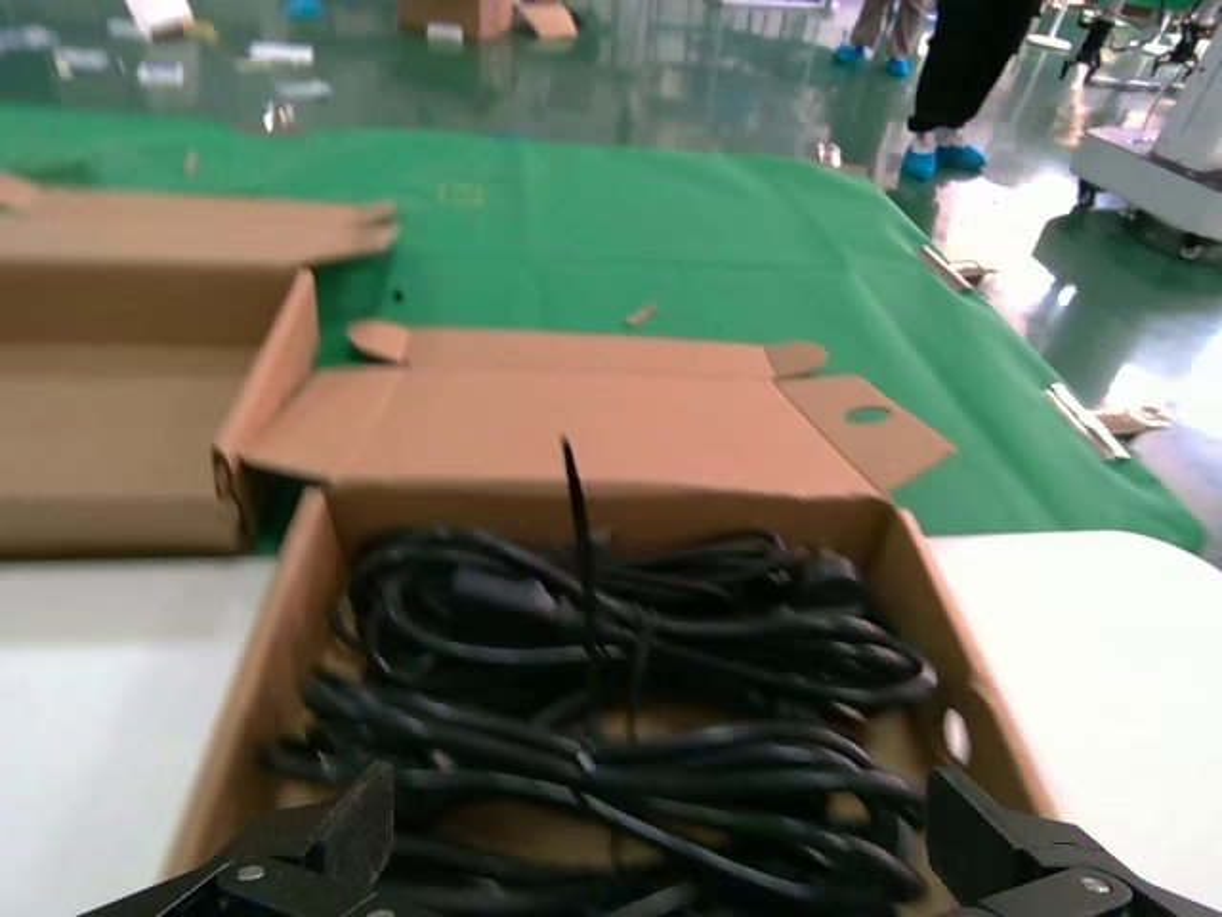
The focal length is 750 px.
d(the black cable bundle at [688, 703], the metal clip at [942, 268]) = 520 mm
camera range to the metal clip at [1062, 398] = 515 mm
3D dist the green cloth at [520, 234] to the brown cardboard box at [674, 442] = 329 mm
